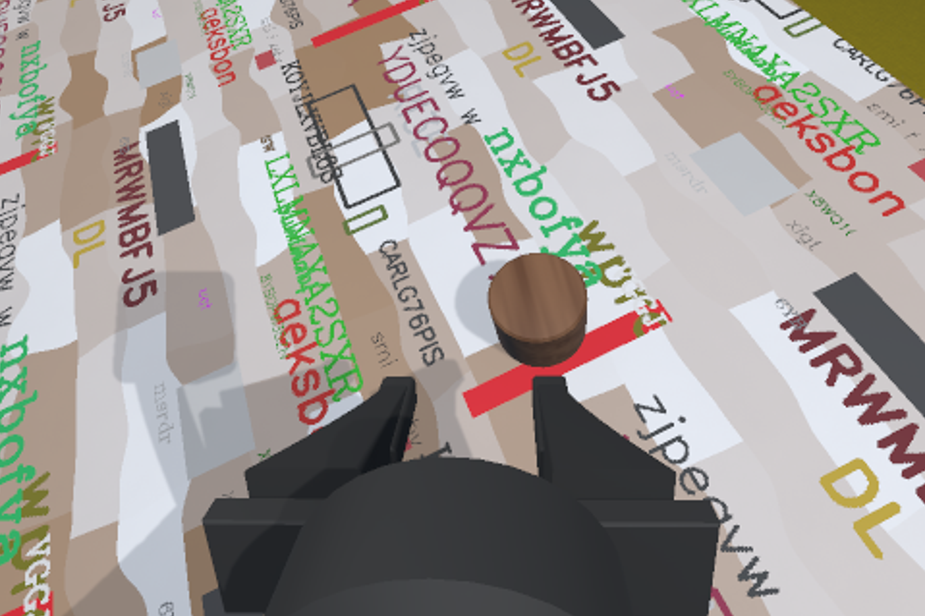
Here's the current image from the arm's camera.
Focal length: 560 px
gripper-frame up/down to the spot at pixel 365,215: up: 1.2 cm
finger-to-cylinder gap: 5.7 cm
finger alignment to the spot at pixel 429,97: left: 3.4 cm and up: 6.4 cm
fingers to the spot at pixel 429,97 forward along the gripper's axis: 18.6 cm
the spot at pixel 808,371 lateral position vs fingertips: right: 12.1 cm
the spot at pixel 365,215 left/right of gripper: left
